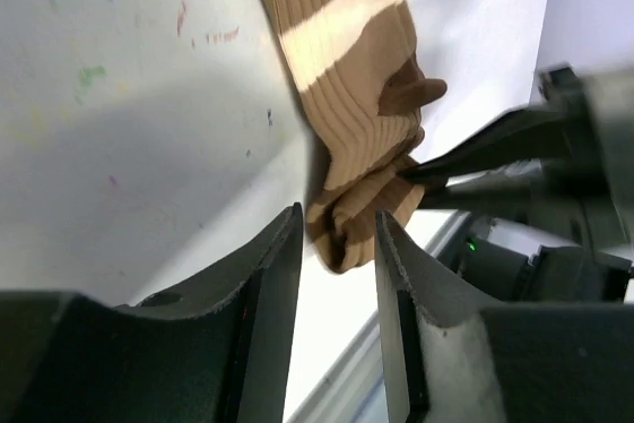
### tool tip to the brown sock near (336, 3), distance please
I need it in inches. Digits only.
3.4

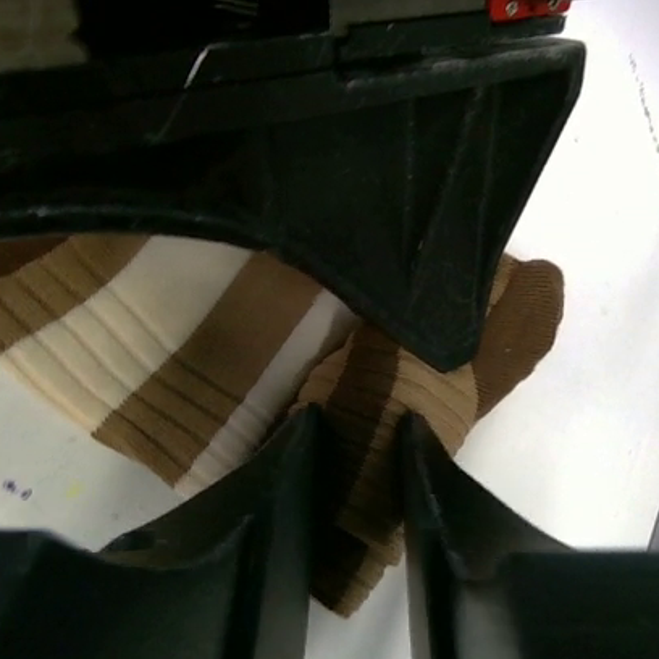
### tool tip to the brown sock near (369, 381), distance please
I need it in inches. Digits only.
0.4

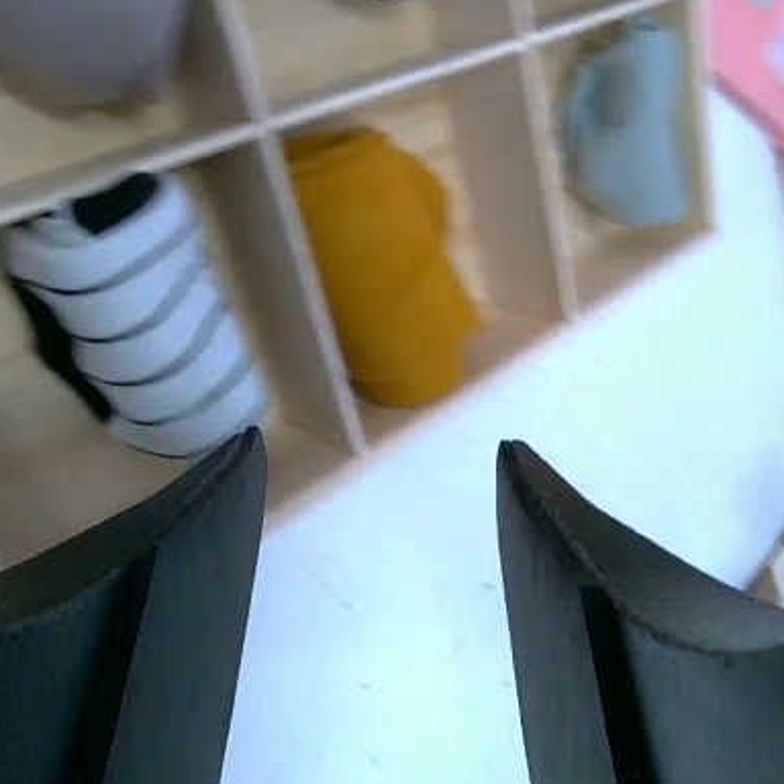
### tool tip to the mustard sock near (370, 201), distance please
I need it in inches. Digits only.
4.6

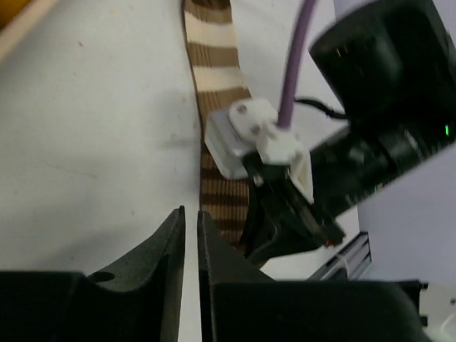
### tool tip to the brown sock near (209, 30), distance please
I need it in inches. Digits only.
9.5

